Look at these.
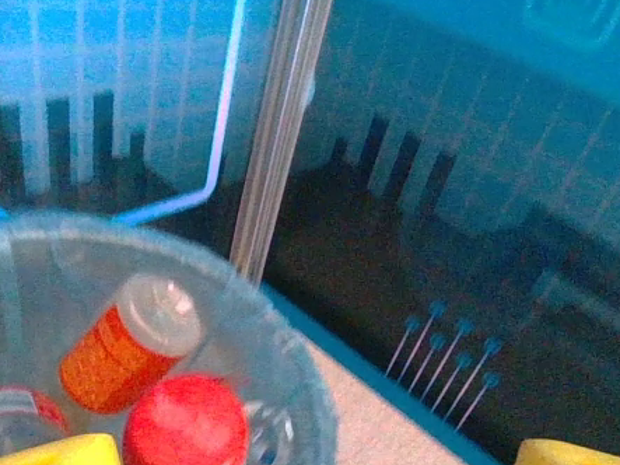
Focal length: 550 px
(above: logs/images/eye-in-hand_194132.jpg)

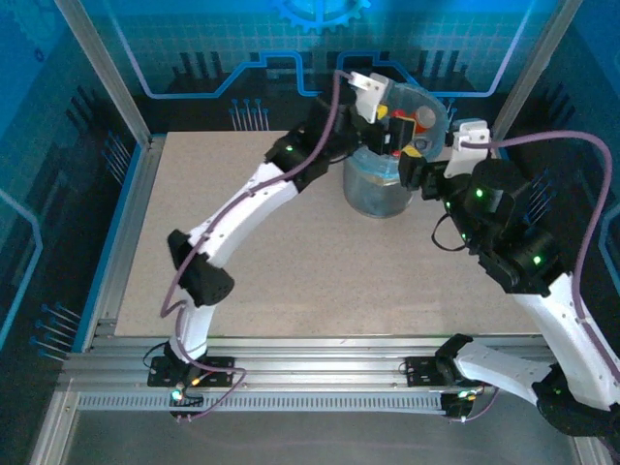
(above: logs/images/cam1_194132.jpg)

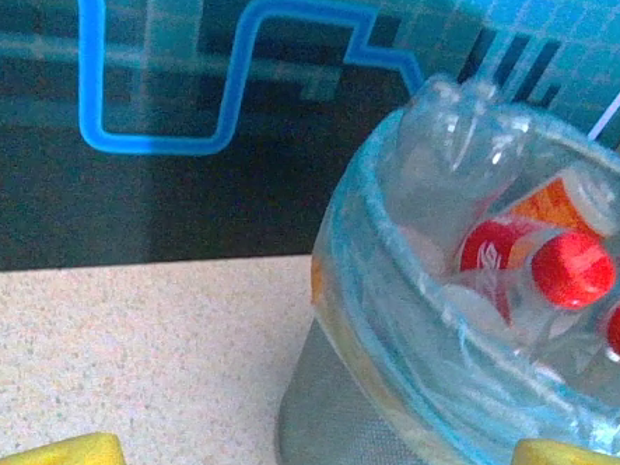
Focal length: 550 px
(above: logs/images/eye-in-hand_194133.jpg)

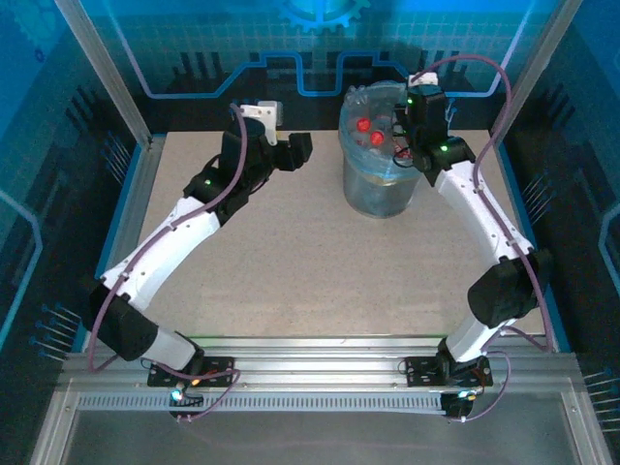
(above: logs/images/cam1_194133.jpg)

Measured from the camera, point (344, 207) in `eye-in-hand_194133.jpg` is 30.4cm away.
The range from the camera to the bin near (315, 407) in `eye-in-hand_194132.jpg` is 27.6cm.
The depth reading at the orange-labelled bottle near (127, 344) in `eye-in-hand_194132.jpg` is 30.9cm.
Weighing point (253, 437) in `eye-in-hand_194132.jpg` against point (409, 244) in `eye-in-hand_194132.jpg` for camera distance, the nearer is point (253, 437) in `eye-in-hand_194132.jpg`.
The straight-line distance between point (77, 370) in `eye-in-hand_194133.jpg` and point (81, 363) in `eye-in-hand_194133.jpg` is 0.8cm.
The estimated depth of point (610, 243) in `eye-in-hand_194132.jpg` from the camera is 49.0cm.
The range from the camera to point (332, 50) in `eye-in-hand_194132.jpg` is 61.7cm.
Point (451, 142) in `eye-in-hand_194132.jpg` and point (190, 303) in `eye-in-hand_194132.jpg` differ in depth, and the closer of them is point (190, 303) in `eye-in-hand_194132.jpg`.
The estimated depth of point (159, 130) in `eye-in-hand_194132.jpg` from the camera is 56.2cm.
